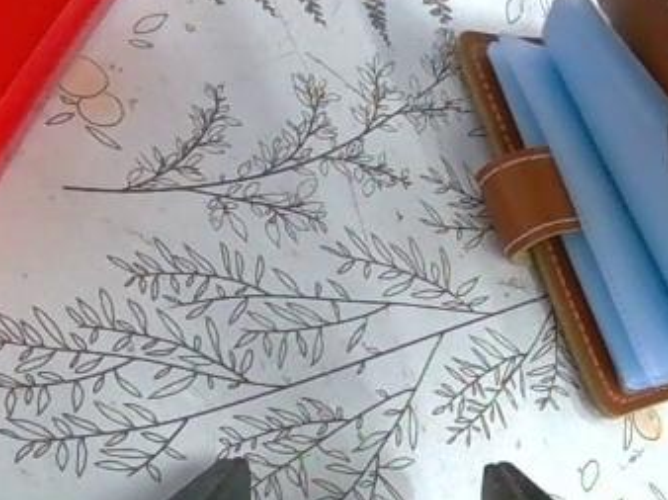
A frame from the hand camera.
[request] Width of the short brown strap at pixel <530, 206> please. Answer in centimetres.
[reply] 1.8 cm
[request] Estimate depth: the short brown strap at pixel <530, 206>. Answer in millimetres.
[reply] 193 mm
